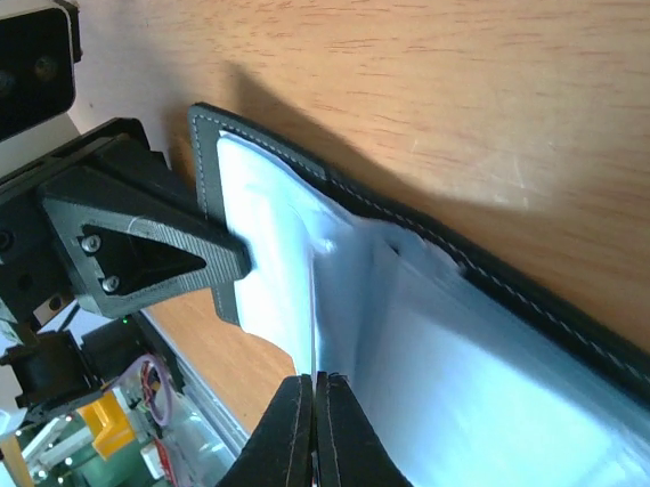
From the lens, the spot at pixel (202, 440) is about 546 mm away.
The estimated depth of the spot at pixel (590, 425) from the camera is 83 mm.
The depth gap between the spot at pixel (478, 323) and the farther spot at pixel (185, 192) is 79 mm.
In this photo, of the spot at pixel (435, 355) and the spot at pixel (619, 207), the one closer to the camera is the spot at pixel (619, 207).
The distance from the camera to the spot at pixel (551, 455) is 92 mm.
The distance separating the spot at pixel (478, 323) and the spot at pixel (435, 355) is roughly 17 mm.
